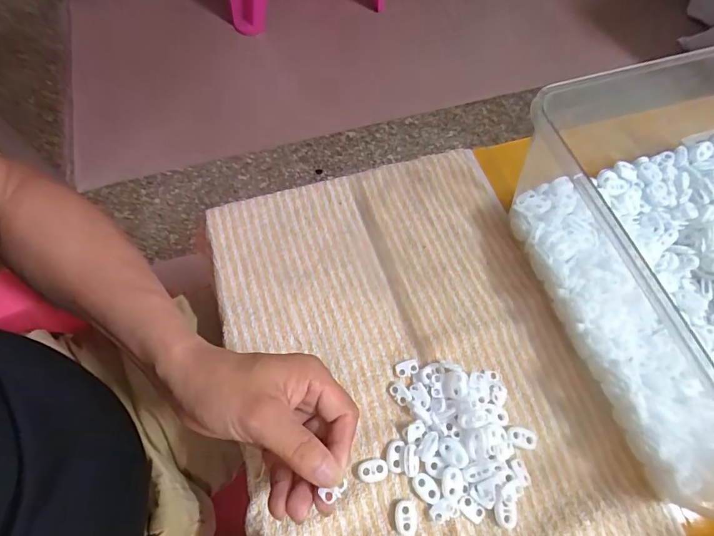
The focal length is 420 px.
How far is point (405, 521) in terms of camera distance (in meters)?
0.303

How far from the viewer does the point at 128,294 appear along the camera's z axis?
0.979 feet

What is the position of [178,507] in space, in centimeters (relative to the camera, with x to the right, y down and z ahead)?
(-15.2, 20.3, 36.0)

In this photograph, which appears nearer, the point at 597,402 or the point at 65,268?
the point at 65,268

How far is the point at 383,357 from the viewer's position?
356 millimetres

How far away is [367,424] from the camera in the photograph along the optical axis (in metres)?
0.335

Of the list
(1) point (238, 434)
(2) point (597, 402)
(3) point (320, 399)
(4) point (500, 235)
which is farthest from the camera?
(4) point (500, 235)

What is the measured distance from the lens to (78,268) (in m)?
0.309

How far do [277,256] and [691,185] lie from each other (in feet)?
1.245

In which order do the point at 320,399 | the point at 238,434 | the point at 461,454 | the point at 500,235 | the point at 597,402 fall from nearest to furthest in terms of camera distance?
the point at 238,434 → the point at 320,399 → the point at 461,454 → the point at 597,402 → the point at 500,235

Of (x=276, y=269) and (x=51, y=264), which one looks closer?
(x=51, y=264)

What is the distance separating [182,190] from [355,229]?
2.447 ft

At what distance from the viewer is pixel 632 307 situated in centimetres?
34.8

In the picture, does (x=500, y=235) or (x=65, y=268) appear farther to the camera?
(x=500, y=235)

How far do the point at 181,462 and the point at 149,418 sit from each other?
0.052 m

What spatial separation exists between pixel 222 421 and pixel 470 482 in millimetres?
187

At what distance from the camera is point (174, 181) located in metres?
1.014

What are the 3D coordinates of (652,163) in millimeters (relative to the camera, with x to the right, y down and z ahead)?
(271, -96, 390)

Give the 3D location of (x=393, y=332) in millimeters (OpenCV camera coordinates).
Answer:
(32, 56, 366)

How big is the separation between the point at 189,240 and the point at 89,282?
0.677 m

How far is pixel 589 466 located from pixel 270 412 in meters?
0.247

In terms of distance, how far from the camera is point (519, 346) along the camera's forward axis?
36.2cm

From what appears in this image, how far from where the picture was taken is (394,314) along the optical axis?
0.372 m
